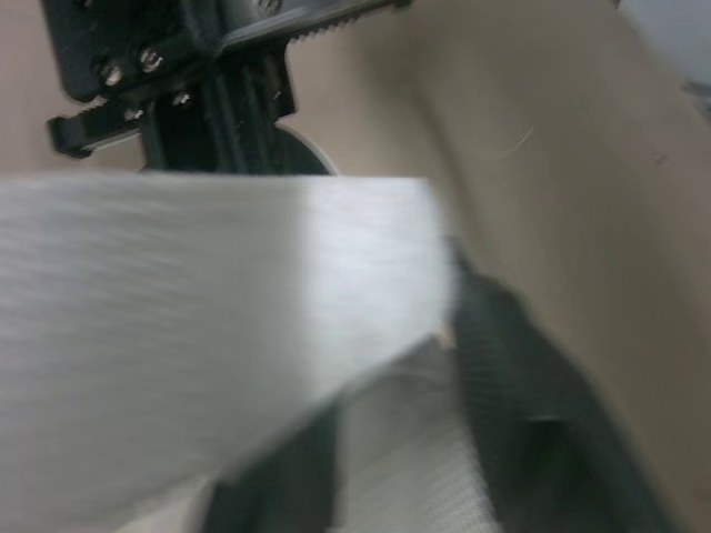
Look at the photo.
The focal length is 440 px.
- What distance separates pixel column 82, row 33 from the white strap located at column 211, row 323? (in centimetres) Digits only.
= 7.4
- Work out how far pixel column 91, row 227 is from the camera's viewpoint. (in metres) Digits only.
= 0.061
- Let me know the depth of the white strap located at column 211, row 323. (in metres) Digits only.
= 0.069
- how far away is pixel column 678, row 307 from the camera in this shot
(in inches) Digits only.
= 5.9
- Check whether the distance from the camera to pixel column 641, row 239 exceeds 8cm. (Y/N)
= Y
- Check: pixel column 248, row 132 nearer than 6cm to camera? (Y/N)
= N
